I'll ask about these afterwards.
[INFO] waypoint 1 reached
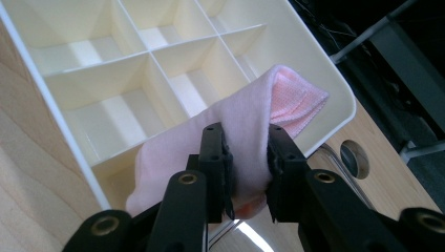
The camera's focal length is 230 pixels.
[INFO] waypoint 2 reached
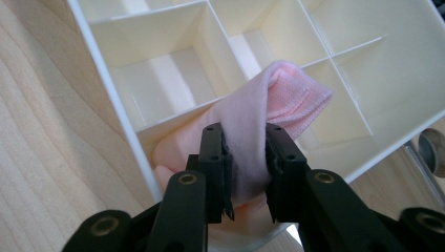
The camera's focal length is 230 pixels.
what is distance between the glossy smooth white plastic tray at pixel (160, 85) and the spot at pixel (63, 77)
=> Roughly 6.0 centimetres
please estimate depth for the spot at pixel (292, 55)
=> Roughly 17.4 centimetres
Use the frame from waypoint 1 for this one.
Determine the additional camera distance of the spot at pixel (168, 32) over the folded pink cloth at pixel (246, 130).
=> Roughly 14.3 centimetres
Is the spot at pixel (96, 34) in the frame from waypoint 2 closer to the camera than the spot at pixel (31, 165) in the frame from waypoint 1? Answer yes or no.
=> Yes
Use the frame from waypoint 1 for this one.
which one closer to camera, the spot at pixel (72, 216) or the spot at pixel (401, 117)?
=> The spot at pixel (72, 216)
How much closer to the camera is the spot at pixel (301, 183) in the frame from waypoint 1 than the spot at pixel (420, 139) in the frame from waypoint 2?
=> 16.3 centimetres
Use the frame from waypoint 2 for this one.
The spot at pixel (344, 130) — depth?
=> Roughly 15.8 centimetres
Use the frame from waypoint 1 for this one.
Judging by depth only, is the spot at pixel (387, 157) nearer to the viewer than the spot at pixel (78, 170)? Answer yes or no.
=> No
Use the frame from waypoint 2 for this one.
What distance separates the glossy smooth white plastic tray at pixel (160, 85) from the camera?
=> Roughly 15.9 centimetres
